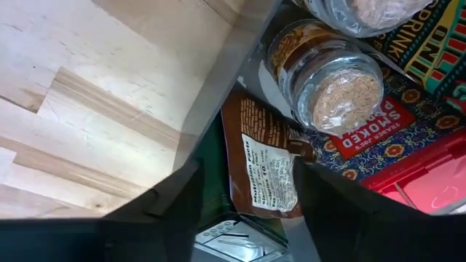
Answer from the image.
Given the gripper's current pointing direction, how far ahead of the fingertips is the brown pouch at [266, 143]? 38mm
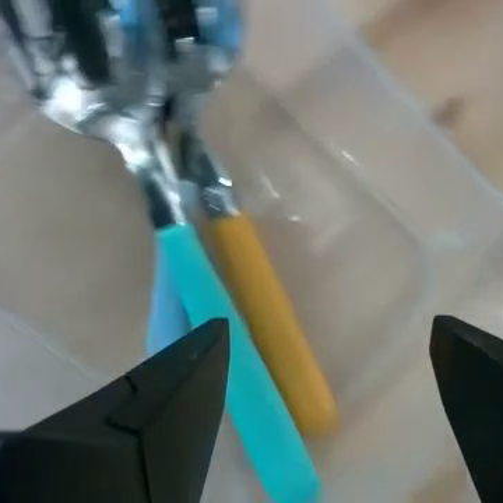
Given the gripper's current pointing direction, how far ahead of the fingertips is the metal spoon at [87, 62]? 36mm
